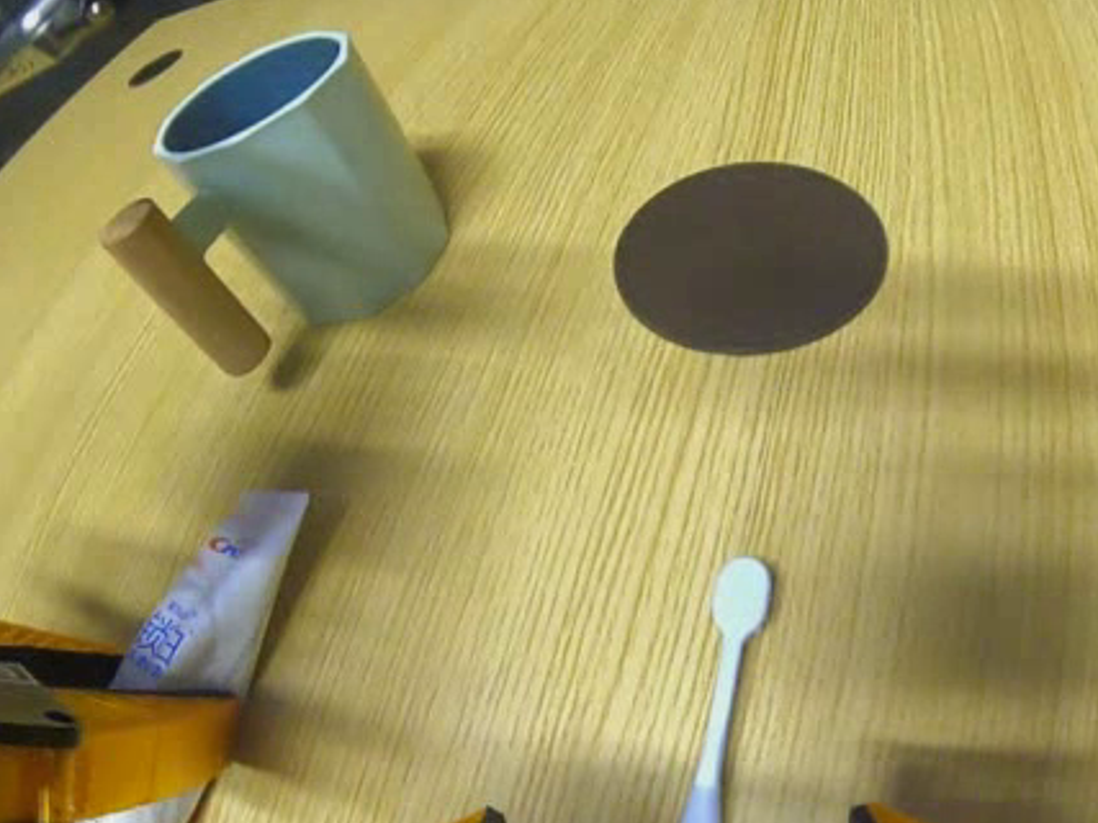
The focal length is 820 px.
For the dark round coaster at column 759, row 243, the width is 8.6 cm.
